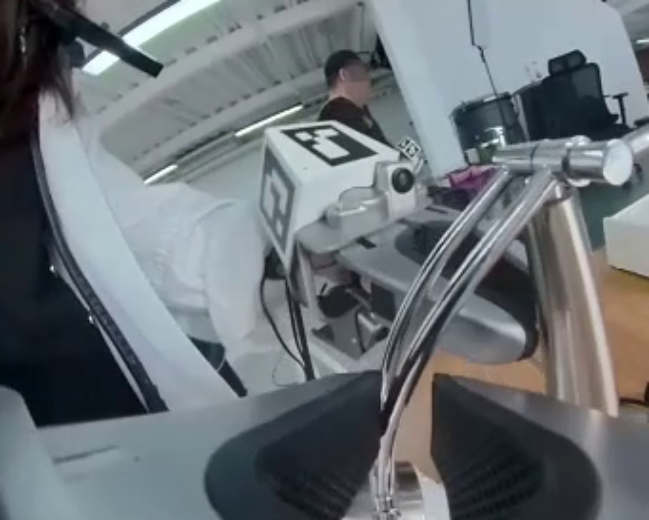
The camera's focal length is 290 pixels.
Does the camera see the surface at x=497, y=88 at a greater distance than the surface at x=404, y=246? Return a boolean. True
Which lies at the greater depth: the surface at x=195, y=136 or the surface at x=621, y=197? surface at x=195, y=136
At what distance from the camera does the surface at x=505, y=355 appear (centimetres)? 9
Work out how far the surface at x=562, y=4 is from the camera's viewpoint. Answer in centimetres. 196
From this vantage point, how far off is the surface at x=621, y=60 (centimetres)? 202
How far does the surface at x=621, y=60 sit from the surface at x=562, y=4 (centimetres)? 126
